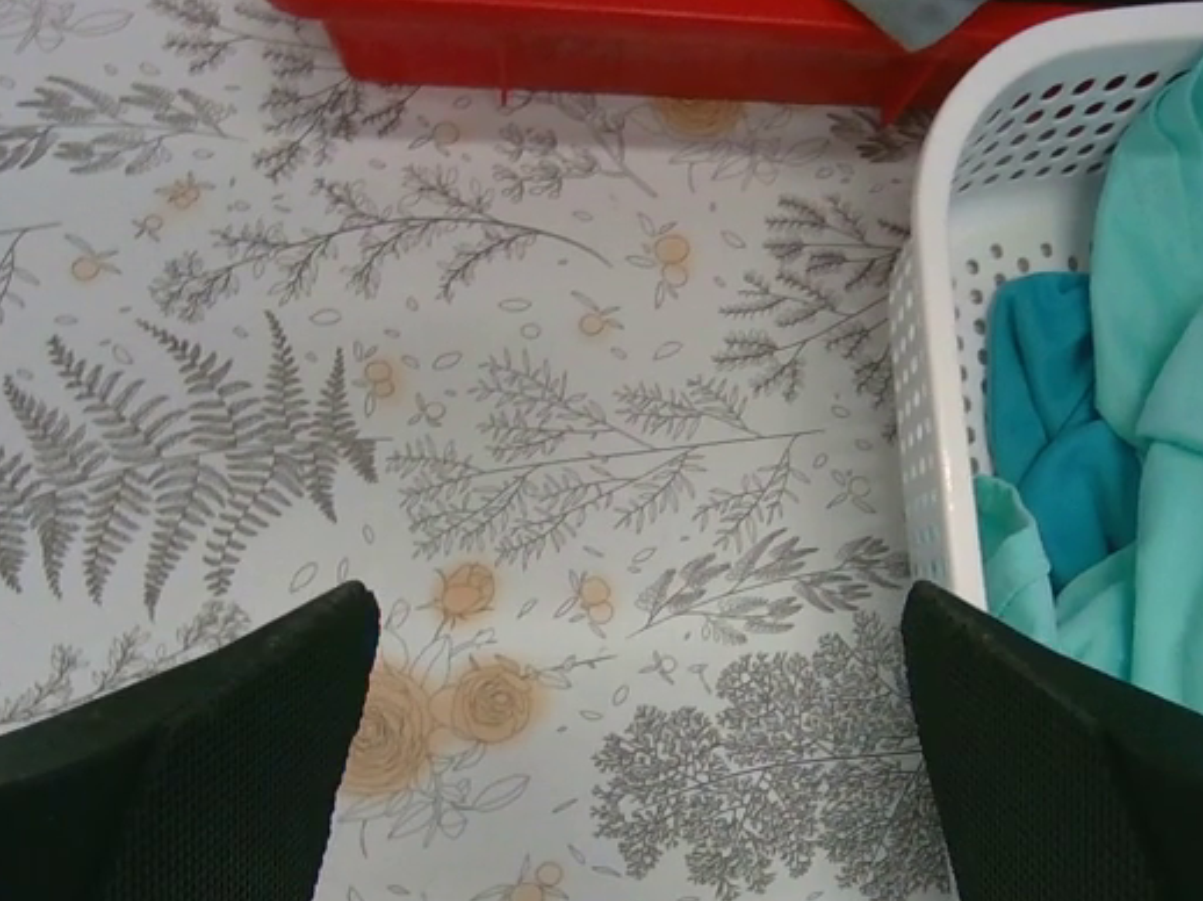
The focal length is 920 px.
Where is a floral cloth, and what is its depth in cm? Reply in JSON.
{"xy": [263, 330], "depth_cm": 32.0}
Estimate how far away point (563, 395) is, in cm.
33.1
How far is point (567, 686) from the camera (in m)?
0.320
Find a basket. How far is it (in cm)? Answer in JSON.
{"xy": [1018, 152], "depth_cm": 32.3}
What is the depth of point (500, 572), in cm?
32.1
